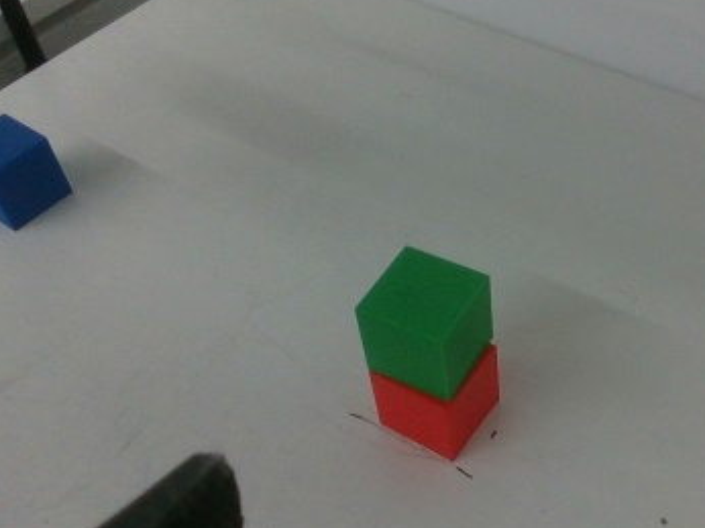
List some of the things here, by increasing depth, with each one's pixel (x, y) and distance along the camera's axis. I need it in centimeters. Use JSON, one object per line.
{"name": "green cube", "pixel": [424, 323], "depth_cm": 44.9}
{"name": "red cube", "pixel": [443, 427], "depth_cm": 49.2}

